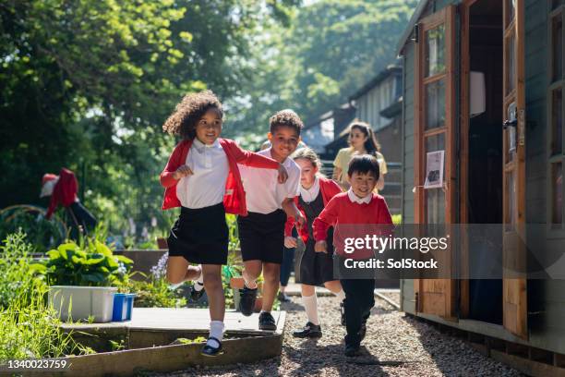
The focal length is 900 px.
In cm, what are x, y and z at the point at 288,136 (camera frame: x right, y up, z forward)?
(4, 37, 647)

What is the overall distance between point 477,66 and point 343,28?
5128 centimetres

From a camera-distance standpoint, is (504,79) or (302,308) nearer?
(504,79)

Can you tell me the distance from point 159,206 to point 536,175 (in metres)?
17.6

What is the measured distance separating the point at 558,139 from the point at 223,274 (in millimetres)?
4003

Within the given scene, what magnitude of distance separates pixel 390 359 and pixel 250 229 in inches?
52.6

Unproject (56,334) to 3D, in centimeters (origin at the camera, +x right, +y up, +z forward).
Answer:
(-147, -95, 588)

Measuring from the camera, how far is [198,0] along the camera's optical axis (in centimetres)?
2880

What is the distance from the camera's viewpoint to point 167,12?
18.2m

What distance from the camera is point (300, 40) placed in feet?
202

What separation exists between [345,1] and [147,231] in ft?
155

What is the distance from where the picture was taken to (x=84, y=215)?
13.4 metres

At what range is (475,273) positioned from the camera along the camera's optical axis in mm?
7609

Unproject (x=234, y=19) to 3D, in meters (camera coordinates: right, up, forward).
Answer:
(-1.56, 5.44, 29.11)

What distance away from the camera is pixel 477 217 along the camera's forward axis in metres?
9.14

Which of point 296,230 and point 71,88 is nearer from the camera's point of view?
point 296,230

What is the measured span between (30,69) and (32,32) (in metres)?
1.46

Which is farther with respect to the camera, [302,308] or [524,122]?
[302,308]

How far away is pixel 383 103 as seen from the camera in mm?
34750

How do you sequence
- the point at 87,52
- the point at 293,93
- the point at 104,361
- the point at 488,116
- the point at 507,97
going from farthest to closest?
the point at 293,93, the point at 87,52, the point at 488,116, the point at 507,97, the point at 104,361

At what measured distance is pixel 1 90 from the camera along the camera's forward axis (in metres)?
17.2

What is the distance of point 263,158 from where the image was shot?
605 cm

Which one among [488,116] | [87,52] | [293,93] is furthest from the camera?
[293,93]
